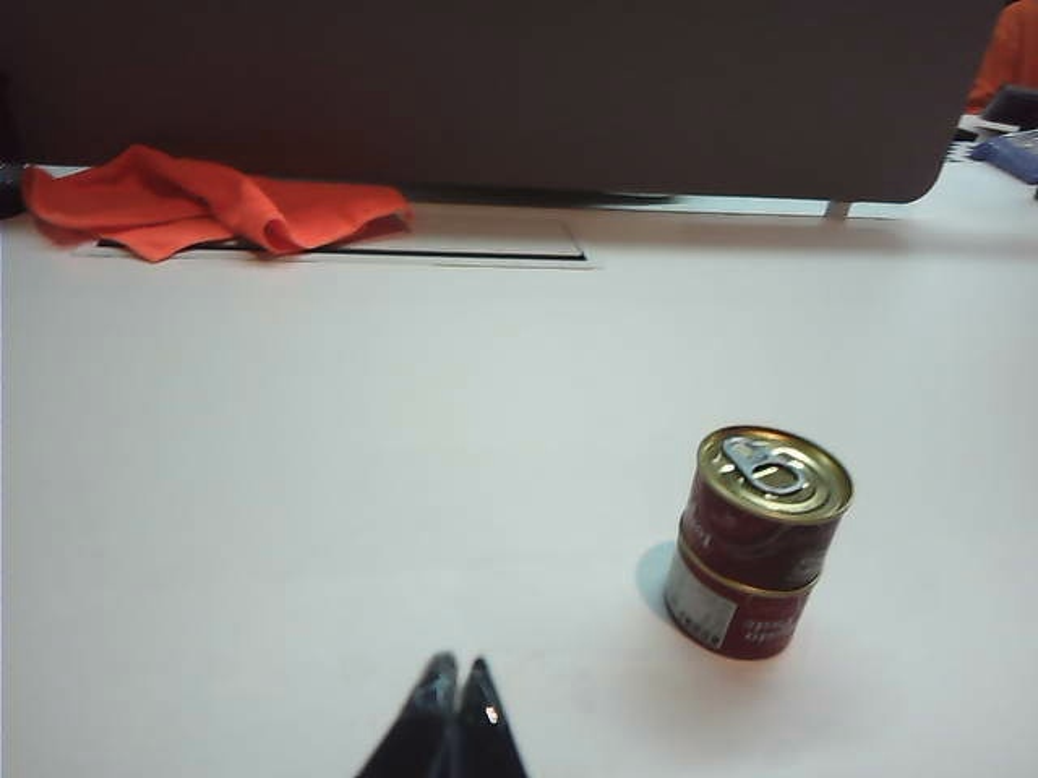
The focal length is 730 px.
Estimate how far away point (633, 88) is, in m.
0.664
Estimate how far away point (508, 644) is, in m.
0.275
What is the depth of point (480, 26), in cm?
61.2
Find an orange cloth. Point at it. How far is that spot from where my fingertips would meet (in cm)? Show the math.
Where the fingertips would meet: pixel (460, 685), depth ≈ 9.5 cm
Orange cloth: pixel (153, 201), depth ≈ 59.6 cm
Ahead = object depth − fingertip depth = 59.6 − 9.5 = 50.1 cm
Right of the fingertips ≈ -29.6 cm
Down from the fingertips ≈ -19.0 cm
Total distance = √(ahead² + right² + down²) = √(50.1² + (-29.6)² + (-19.0)²) = 61.2 cm
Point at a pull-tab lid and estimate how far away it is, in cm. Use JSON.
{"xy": [780, 477], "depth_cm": 25.2}
